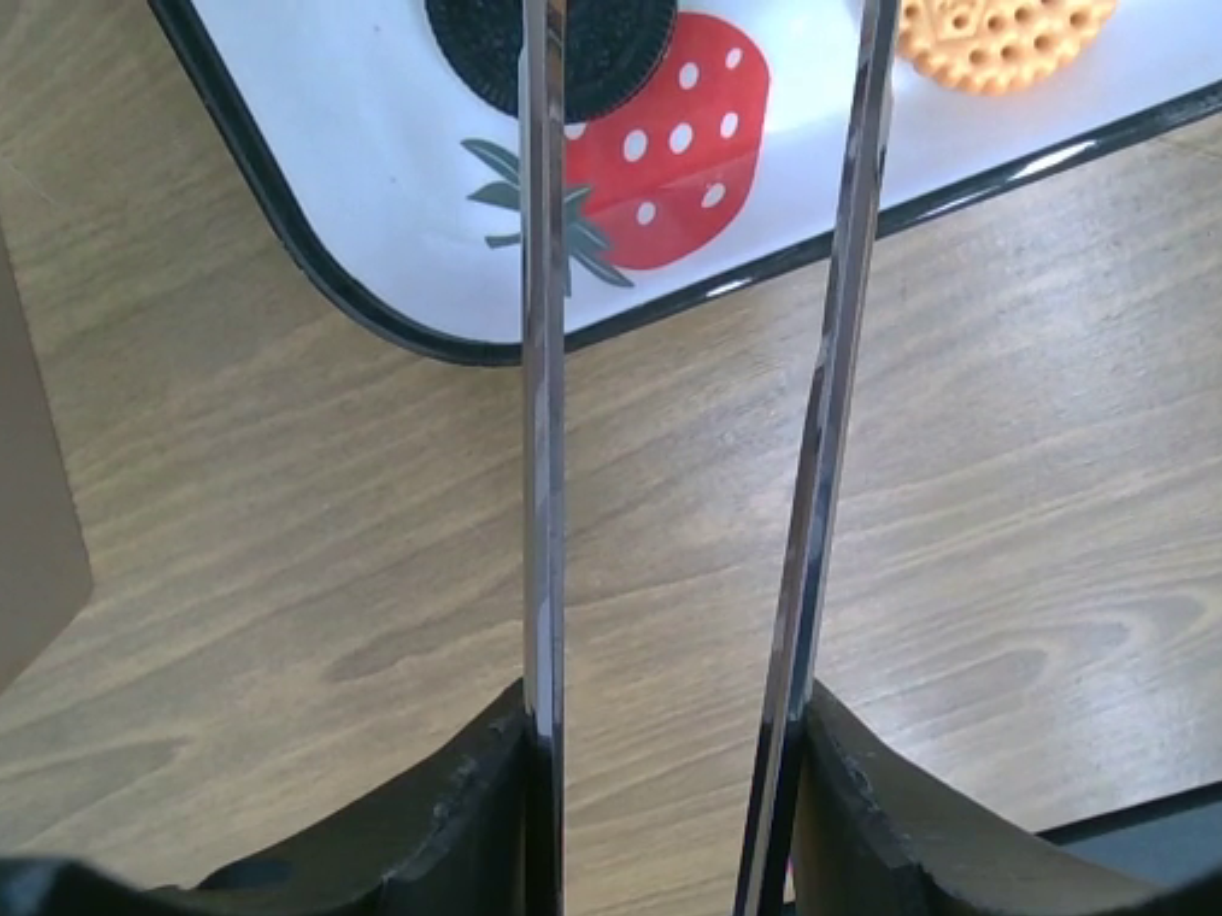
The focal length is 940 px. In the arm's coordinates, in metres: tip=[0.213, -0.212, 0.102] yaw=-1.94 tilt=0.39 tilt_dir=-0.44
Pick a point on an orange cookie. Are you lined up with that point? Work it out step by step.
Orange cookie: at (974, 47)
Spot straight below the gripper: (656, 477)
Error right in the image ≈ 0.060 m
Error up in the image ≈ 0.093 m
Image right, in the arm's axes = (cos(yaw), sin(yaw)) = (cos(-1.94), sin(-1.94)) = (-0.361, -0.933)
Image up, in the arm's axes = (-sin(yaw), cos(yaw)) = (0.933, -0.361)
Move = error right · image right + error up · image up = 0.060 · (-0.361, -0.933) + 0.093 · (0.933, -0.361) = (0.065, -0.090) m
Goal = tip + move = (0.213, -0.212) + (0.065, -0.090) = (0.278, -0.302) m
Distance to move = √(0.065² + (-0.090)²) = 0.111 m
Lined up (within 0.02 m)? 0.111 ≥ 0.02, so no
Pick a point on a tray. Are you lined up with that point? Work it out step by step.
Tray: at (365, 145)
Spot straight below the gripper: (656, 477)
Error right in the image ≈ -0.057 m
Error up in the image ≈ 0.076 m
Image right, in the arm's axes = (cos(yaw), sin(yaw)) = (cos(-1.94), sin(-1.94)) = (-0.361, -0.933)
Image up, in the arm's axes = (-sin(yaw), cos(yaw)) = (0.933, -0.361)
Move = error right · image right + error up · image up = -0.057 · (-0.361, -0.933) + 0.076 · (0.933, -0.361) = (0.091, 0.026) m
Goal = tip + move = (0.213, -0.212) + (0.091, 0.026) = (0.304, -0.186) m
Distance to move = √(0.091² + 0.026²) = 0.095 m
Lined up (within 0.02 m)? 0.095 ≥ 0.02, so no
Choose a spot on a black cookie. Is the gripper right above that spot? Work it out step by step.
Black cookie: at (615, 37)
Spot straight below the gripper: (656, 477)
Error right in the image ≈ -0.007 m
Error up in the image ≈ 0.095 m
Image right, in the arm's axes = (cos(yaw), sin(yaw)) = (cos(-1.94), sin(-1.94)) = (-0.361, -0.933)
Image up, in the arm's axes = (-sin(yaw), cos(yaw)) = (0.933, -0.361)
Move = error right · image right + error up · image up = -0.007 · (-0.361, -0.933) + 0.095 · (0.933, -0.361) = (0.091, -0.028) m
Goal = tip + move = (0.213, -0.212) + (0.091, -0.028) = (0.304, -0.240) m
Distance to move = √(0.091² + (-0.028)²) = 0.095 m
Lined up (within 0.02 m)? 0.095 ≥ 0.02, so no
